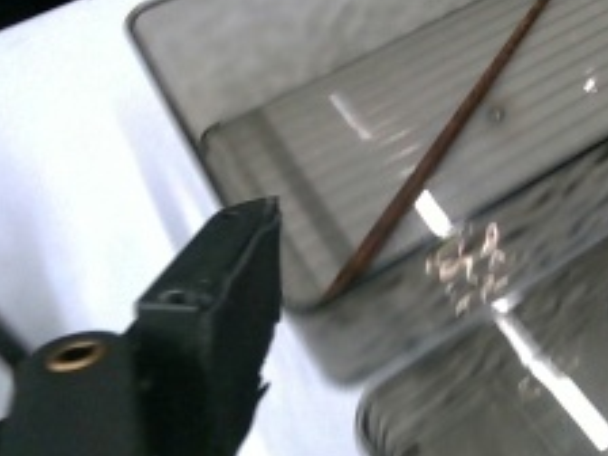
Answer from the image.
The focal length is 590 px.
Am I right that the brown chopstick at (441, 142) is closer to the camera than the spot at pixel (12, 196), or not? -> yes
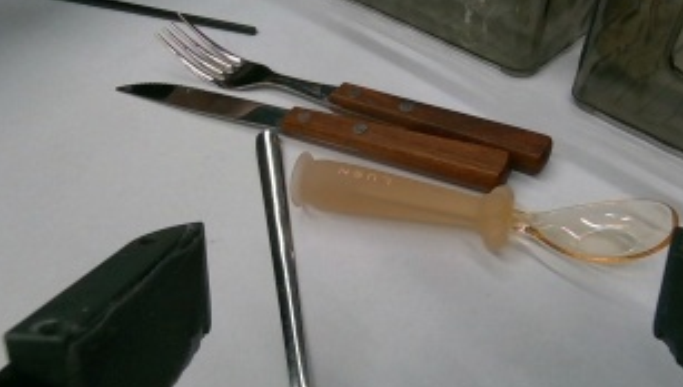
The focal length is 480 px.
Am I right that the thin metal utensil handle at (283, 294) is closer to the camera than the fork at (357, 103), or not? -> yes
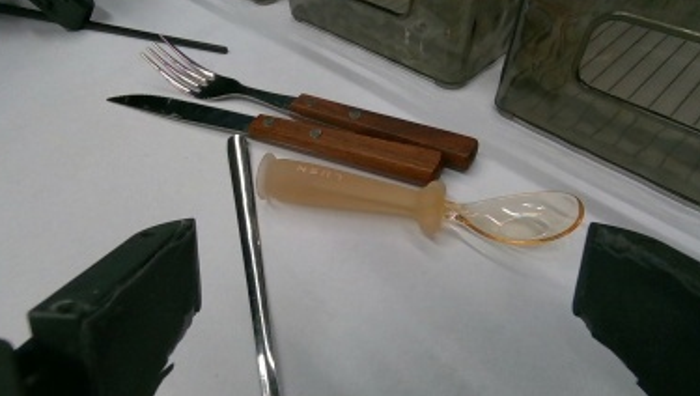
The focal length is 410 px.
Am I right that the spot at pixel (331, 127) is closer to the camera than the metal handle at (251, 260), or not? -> no
